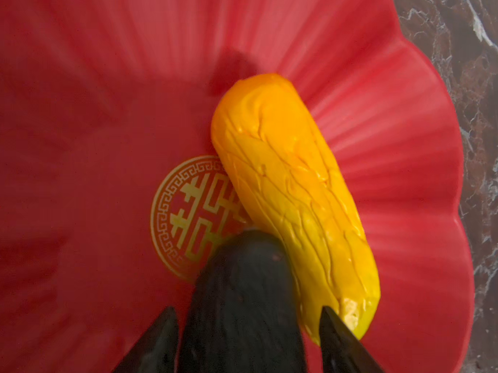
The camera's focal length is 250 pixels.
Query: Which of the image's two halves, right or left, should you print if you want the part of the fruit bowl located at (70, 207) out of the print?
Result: Right.
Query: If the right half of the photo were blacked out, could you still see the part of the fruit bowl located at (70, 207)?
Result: Yes.
